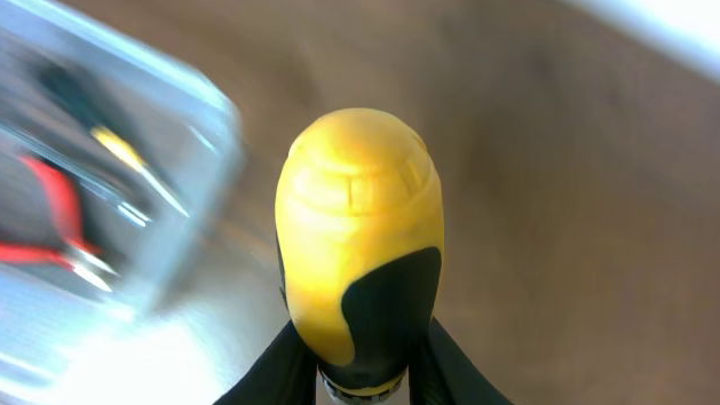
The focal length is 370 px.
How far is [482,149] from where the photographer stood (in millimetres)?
332

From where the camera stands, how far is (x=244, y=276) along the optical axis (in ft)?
0.972

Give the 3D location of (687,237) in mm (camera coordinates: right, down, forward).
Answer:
(310, 33, 350)

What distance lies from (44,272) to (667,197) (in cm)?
54.1

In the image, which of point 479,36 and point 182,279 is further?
point 479,36

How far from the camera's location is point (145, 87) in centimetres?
29.8

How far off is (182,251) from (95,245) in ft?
0.212

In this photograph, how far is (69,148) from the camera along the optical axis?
0.938ft

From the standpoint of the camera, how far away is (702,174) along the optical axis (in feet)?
1.175

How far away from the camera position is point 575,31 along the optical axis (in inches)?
13.96

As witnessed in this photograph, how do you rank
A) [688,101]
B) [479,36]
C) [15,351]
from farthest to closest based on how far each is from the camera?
[688,101] > [479,36] > [15,351]

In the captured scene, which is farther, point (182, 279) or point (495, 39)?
point (495, 39)

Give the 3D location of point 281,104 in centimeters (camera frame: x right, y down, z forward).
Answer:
(-6.7, -8.3, 31.3)

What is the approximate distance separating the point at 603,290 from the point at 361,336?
1.131 ft

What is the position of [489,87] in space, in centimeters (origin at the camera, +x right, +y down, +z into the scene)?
(11.8, -10.5, 33.8)

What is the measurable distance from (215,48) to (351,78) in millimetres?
117

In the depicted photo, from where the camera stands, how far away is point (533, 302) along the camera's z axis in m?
0.325

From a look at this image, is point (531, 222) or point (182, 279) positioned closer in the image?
point (182, 279)

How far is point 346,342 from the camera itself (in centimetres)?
7.5

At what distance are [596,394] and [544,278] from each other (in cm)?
11.1

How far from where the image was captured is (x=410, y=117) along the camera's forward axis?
32.6cm

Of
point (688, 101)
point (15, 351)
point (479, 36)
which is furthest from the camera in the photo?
point (688, 101)

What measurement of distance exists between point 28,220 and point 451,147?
1.123 ft
